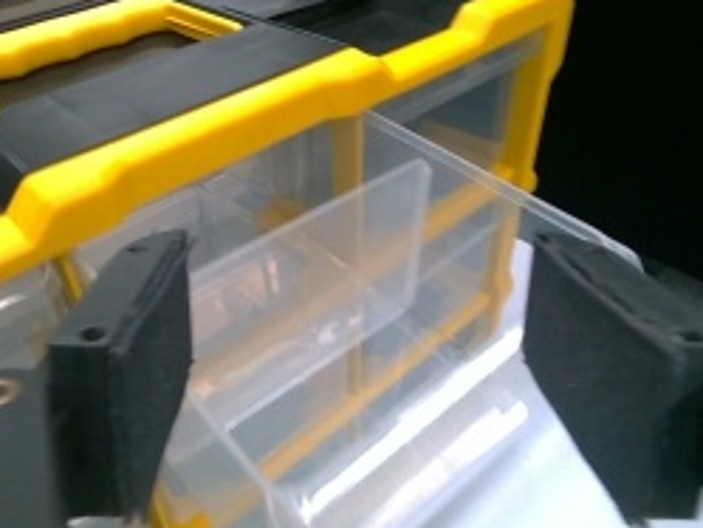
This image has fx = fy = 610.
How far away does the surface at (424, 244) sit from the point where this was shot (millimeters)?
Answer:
238 millimeters
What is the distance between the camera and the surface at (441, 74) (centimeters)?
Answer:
24.5 centimeters
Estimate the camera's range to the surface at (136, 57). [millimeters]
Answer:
259 millimeters
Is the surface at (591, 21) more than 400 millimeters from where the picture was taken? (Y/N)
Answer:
Y
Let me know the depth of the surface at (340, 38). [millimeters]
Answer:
255 millimeters
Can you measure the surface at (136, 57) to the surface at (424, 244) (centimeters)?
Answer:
15.0 centimeters
